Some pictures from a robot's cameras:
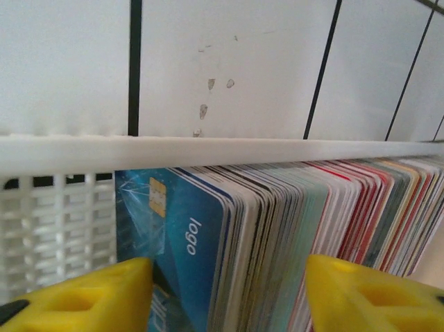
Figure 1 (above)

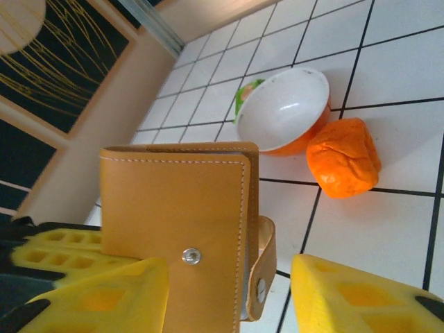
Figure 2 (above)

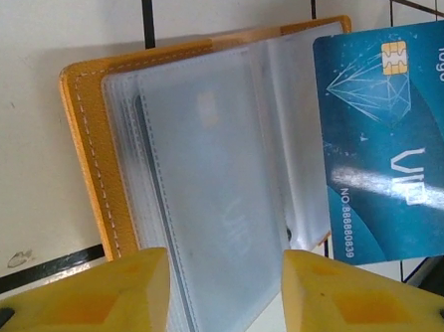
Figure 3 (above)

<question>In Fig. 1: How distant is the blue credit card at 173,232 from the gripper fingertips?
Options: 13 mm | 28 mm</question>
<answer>28 mm</answer>
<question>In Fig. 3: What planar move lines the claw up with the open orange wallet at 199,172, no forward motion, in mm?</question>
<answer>left by 7 mm and up by 4 mm</answer>
